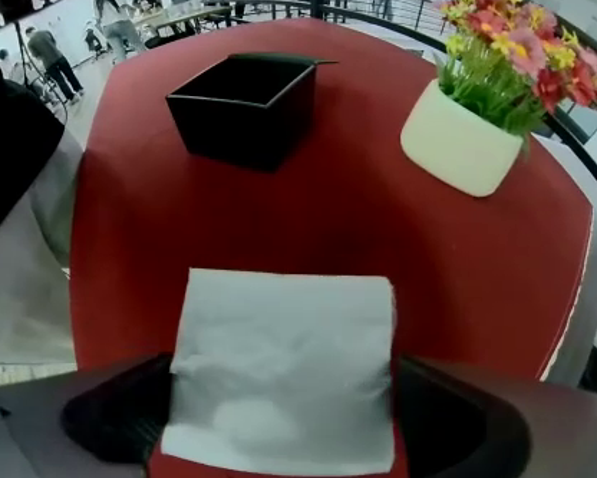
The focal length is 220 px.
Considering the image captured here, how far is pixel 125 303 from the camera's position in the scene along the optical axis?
150 millimetres

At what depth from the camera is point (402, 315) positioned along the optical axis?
0.156 m

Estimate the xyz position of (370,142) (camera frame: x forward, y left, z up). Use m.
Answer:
(0.244, -0.087, 0.114)

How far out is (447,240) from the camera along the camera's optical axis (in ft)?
0.616

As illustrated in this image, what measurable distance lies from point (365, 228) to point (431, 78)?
0.460 m

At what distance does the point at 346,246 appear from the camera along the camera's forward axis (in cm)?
18.1

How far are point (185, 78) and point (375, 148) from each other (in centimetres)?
39.8

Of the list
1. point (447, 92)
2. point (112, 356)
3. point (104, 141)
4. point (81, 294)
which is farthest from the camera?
point (104, 141)

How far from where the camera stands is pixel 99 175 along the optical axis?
22.1cm

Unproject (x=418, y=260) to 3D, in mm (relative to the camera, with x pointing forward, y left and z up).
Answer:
(178, -104, -18)

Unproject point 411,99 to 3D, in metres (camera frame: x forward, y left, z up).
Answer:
(0.310, -0.189, 0.230)

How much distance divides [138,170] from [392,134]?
323 millimetres

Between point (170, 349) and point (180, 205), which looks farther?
point (180, 205)

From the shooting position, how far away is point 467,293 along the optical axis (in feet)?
0.540

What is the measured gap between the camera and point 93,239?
178 millimetres

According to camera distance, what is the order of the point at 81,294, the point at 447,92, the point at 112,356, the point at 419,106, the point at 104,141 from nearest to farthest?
the point at 112,356 < the point at 81,294 < the point at 447,92 < the point at 419,106 < the point at 104,141

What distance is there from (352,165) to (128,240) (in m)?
0.244

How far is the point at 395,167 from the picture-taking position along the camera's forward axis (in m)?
0.227

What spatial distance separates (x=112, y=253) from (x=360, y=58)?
1.904 ft

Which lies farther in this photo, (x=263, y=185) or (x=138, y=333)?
(x=263, y=185)

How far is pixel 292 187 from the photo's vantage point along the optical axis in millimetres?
208

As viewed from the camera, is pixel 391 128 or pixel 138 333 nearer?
pixel 138 333

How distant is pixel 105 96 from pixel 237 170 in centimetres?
49.3
